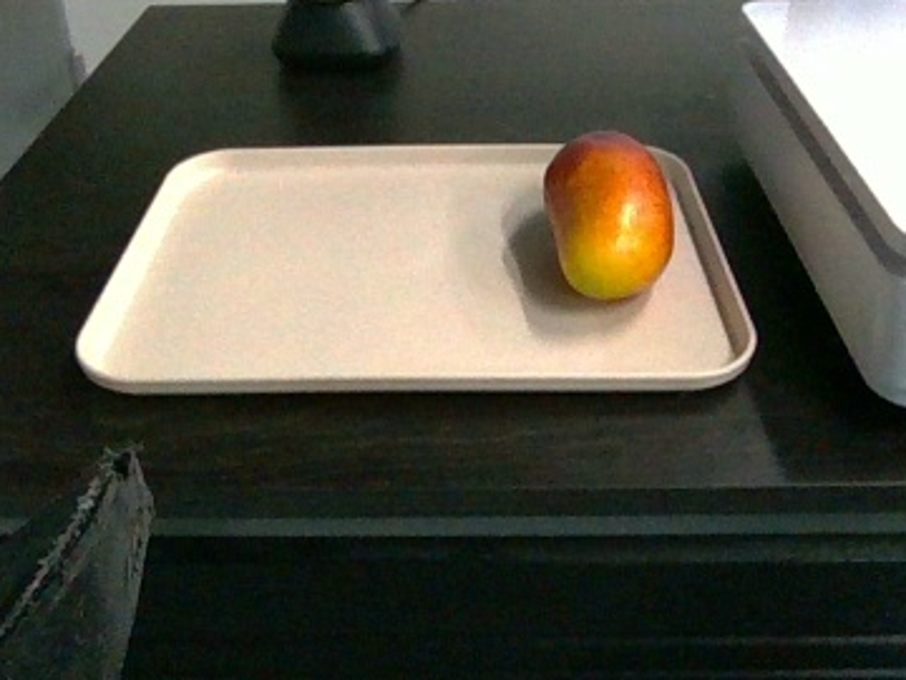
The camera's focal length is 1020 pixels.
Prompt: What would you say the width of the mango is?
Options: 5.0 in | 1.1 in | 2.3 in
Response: 2.3 in

